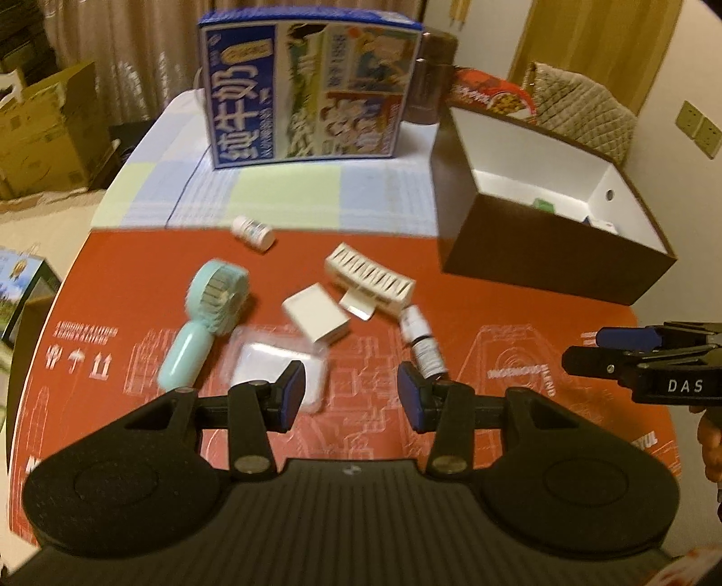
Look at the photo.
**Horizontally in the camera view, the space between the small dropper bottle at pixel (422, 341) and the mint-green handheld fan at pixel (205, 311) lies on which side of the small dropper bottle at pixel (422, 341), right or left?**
left

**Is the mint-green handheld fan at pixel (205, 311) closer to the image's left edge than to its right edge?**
yes

